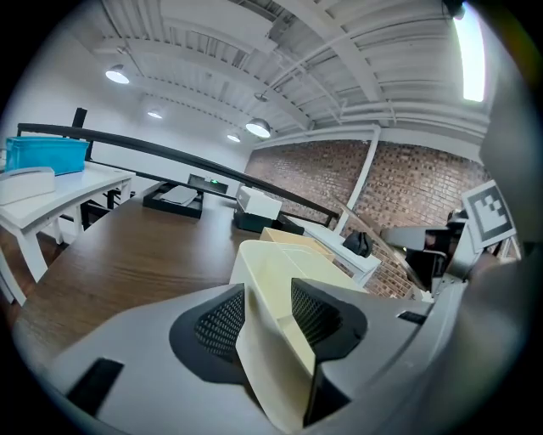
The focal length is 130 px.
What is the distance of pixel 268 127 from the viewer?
86.57 inches

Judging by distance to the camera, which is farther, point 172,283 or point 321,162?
point 321,162

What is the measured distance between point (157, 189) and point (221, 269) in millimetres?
519

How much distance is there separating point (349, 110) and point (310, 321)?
2.671 m

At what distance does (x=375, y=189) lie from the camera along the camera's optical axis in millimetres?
1583

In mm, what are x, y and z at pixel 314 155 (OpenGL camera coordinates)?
(995, 1427, -2760)

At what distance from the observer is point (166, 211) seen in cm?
39.1

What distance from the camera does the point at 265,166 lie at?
448.5cm

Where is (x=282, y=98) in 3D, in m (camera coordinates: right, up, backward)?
(0.231, 2.637, -2.294)

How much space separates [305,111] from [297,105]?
247mm

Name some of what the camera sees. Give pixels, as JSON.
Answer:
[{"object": "cream wall", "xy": [279, 279]}]

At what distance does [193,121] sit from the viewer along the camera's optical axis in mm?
3649

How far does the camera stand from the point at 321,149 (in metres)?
2.613

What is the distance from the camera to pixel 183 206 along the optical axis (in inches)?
16.33

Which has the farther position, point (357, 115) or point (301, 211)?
point (301, 211)

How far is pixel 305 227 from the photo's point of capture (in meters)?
1.088

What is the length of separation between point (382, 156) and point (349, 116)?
89.8 centimetres

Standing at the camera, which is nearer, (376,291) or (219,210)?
(219,210)
